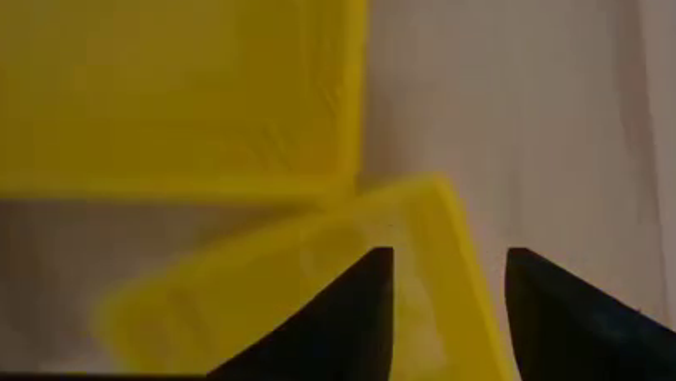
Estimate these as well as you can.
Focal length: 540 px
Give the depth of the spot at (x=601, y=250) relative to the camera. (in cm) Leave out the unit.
23.6
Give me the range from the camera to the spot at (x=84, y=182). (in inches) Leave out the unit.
8.4
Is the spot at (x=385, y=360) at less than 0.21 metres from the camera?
yes
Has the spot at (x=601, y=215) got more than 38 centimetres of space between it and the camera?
no
